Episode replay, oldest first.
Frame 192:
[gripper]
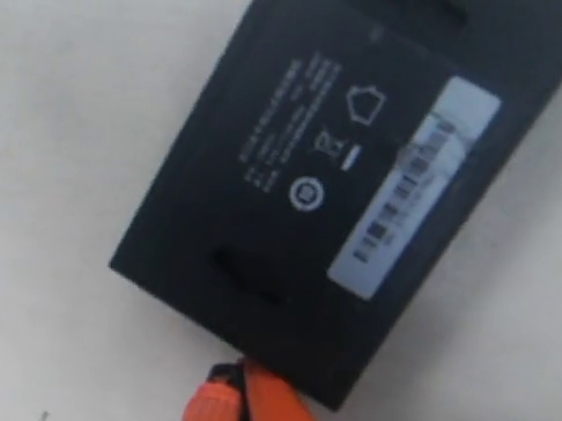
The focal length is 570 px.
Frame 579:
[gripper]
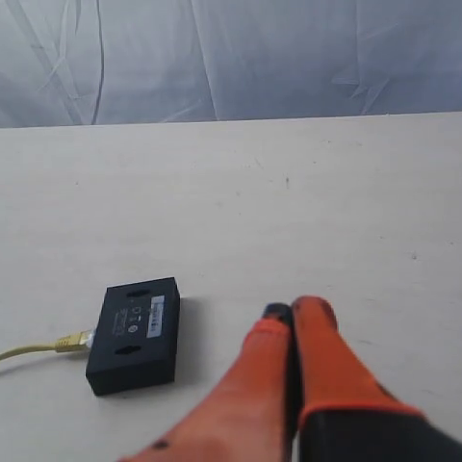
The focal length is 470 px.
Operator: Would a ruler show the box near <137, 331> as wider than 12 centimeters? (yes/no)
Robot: No
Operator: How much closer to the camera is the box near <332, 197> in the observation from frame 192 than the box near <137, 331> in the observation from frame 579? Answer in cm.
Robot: 23
